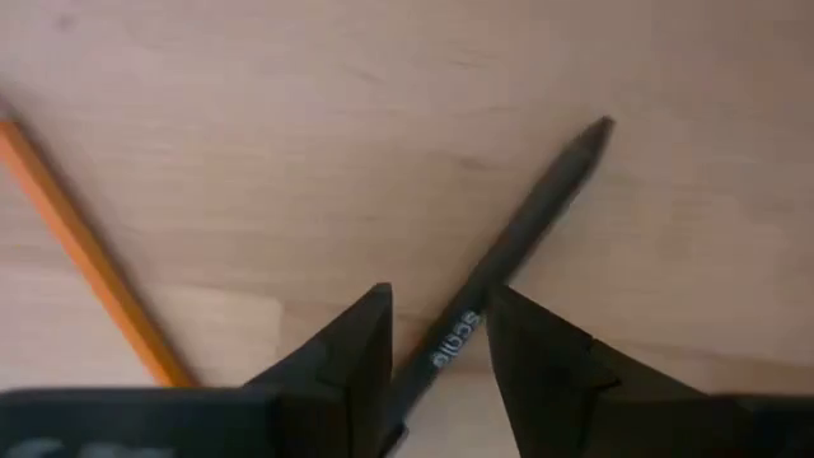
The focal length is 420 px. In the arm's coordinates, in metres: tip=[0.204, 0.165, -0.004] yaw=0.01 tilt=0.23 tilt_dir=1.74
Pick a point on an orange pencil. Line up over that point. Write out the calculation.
Orange pencil: at (38, 182)
Going straight down, the gripper lands at: (443, 287)
Gap right in the picture ~ -0.113 m
Gap up in the picture ~ 0.030 m
Picture right, in the arm's axes = (cos(yaw), sin(yaw)) = (cos(0.01), sin(0.01)) = (1.000, 0.010)
Picture up, in the arm's axes = (-sin(yaw), cos(yaw)) = (-0.010, 1.000)
Move = gap right * picture right + gap up * picture up = -0.113 * (1.000, 0.010) + 0.030 * (-0.010, 1.000) = (-0.113, 0.029) m
Target = tip + move = (0.204, 0.165) + (-0.113, 0.029) = (0.091, 0.194) m
Length of the move = sqrt((-0.113)**2 + 0.029**2) = 0.117 m
Already lined up (within 0.02 m)? 0.117 >= 0.02, so no
